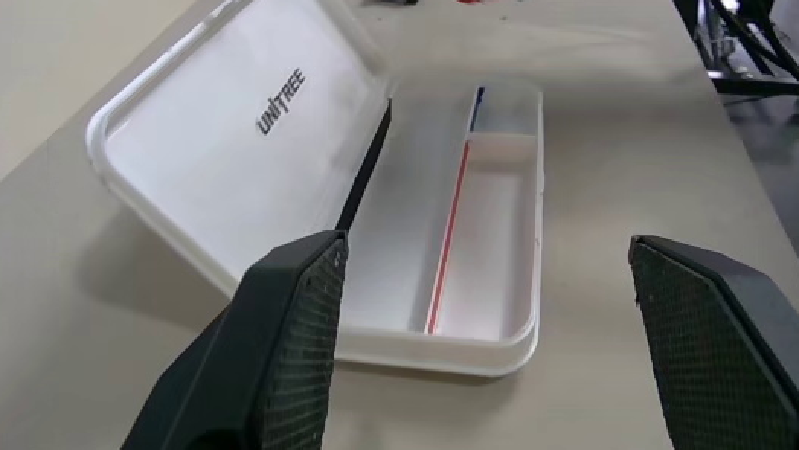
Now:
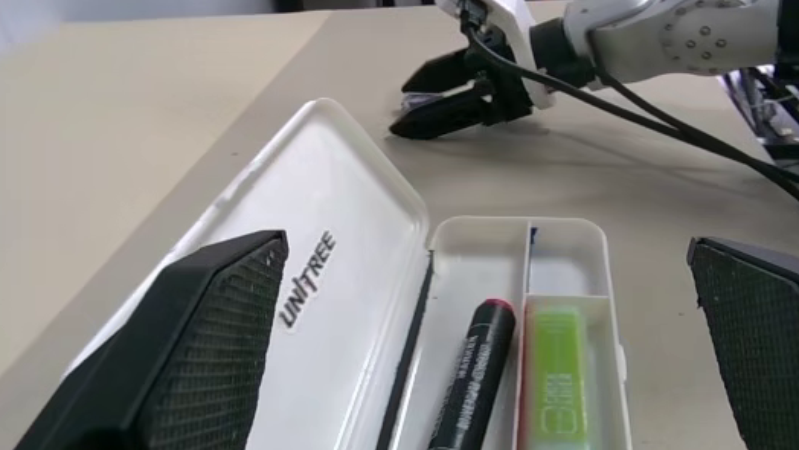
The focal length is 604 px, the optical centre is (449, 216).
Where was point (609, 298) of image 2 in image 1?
[538, 137]
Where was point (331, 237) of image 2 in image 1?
[302, 73]
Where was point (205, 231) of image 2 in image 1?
[192, 43]
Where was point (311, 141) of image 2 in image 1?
out of view
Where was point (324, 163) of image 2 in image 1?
[297, 8]
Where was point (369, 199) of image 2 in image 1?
[337, 49]
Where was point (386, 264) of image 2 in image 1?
[349, 107]
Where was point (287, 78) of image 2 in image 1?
out of view
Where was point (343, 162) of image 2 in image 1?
[315, 12]
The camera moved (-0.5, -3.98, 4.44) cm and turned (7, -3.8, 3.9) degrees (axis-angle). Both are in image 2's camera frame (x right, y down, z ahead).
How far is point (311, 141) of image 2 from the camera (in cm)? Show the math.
Same point in image 1: out of view, so can't triangulate
Estimated depth ≈ 28.1 cm
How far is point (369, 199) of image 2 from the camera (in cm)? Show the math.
Same point in image 1: (337, 49)
Lens distortion: small
Without the rotation = (337, 49) rotated by (-7, 3.8, -3.9) degrees = (372, 134)
Shift in y = 134 - 199 = -65 px
Pixels from centre = 134 - 216 = -82 px
Depth = (focal length × move down - pixels from centre × move ahead) / shift = (604 × (-3.98) - (-82) × 4.44) / (-65) = (-2403.92 - (-364.08)) / (-65) = -2039.84 / (-65) = 31.4 cm
